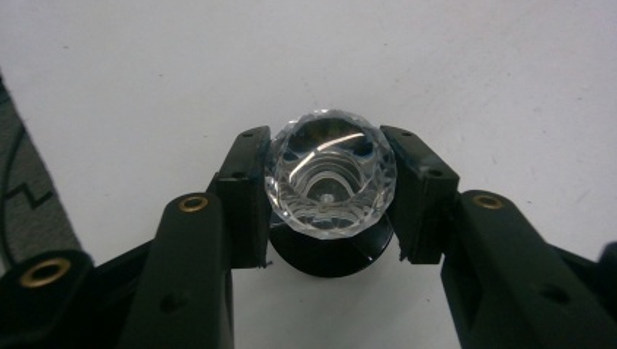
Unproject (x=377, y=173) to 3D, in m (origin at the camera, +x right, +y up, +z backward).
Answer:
(0.020, 0.000, -0.090)

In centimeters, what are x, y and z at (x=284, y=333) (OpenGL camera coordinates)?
(-1.0, -6.7, -13.3)

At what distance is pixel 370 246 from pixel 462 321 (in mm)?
48

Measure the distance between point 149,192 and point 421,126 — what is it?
0.141m

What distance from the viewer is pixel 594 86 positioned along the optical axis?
0.159 metres

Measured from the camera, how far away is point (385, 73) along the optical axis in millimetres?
170

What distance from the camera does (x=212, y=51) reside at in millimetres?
185

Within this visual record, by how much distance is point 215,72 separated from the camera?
0.591 feet

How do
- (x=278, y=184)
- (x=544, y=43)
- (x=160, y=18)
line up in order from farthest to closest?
(x=160, y=18) → (x=544, y=43) → (x=278, y=184)

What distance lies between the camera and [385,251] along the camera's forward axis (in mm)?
141

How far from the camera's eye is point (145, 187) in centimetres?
16.1

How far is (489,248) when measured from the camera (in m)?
0.063

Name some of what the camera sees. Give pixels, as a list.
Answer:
- crystal-knobbed stamp (329, 178)

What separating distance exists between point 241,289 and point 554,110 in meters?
0.174

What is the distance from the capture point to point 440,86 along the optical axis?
0.165m

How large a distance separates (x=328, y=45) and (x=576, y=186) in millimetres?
141

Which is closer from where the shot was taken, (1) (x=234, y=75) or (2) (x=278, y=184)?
(2) (x=278, y=184)

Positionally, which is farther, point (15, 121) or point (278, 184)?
point (15, 121)
